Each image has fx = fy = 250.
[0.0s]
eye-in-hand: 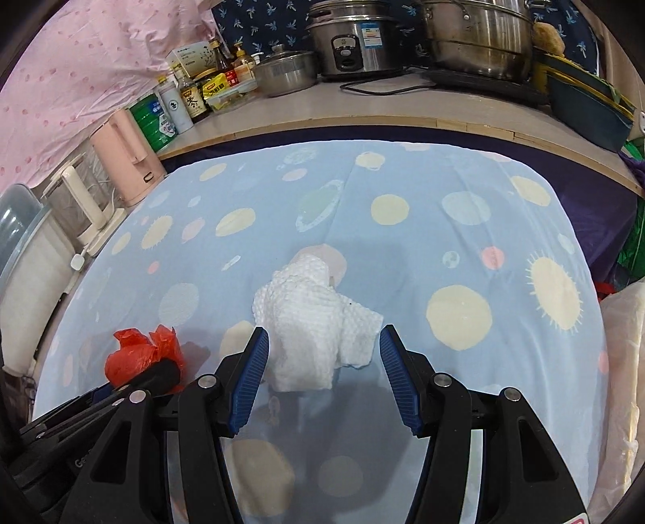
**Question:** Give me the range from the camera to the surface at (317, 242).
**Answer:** 0.202 m, roughly.

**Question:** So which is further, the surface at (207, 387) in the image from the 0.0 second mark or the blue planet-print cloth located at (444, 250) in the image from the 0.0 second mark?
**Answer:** The blue planet-print cloth located at (444, 250) in the image from the 0.0 second mark is the farther one.

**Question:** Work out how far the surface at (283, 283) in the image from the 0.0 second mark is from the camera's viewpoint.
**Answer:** Roughly 0.146 m from the viewpoint.

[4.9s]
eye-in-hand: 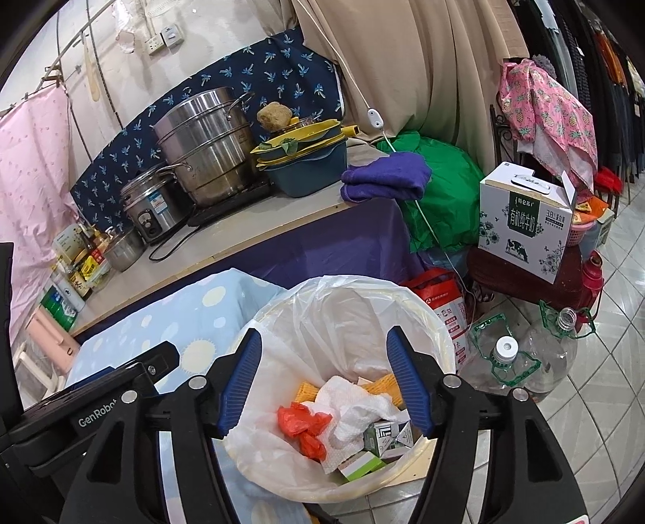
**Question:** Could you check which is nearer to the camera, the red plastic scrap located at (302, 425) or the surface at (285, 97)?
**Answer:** I'd say the red plastic scrap located at (302, 425).

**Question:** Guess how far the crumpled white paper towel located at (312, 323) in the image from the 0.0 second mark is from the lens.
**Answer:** 0.130 m or so.

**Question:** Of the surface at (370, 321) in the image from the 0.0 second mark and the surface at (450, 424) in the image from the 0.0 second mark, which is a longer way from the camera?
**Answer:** The surface at (370, 321) in the image from the 0.0 second mark sits farther back.

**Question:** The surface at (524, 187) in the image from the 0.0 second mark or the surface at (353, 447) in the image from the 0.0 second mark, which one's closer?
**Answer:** Pretty sure it's the surface at (353, 447) in the image from the 0.0 second mark.

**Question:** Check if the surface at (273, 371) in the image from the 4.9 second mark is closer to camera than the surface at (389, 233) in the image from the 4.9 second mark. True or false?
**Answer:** true

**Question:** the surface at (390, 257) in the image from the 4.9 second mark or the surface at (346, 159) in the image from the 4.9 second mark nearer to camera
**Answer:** the surface at (346, 159) in the image from the 4.9 second mark

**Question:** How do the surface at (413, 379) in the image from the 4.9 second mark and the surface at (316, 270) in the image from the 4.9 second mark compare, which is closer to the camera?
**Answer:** Going with the surface at (413, 379) in the image from the 4.9 second mark.

